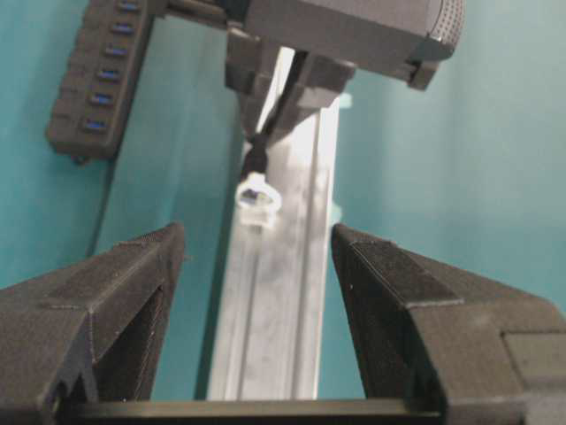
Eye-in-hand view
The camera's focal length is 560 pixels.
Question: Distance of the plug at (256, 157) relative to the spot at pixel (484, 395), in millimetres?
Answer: 278 millimetres

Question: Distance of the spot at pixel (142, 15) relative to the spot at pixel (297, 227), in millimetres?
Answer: 202 millimetres

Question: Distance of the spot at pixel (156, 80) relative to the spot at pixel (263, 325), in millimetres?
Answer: 201 millimetres

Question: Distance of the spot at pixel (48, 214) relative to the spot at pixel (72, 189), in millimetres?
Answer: 23 millimetres

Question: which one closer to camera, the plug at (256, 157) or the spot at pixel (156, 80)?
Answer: The plug at (256, 157)

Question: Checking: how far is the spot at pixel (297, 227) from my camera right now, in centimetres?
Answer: 35.3 centimetres

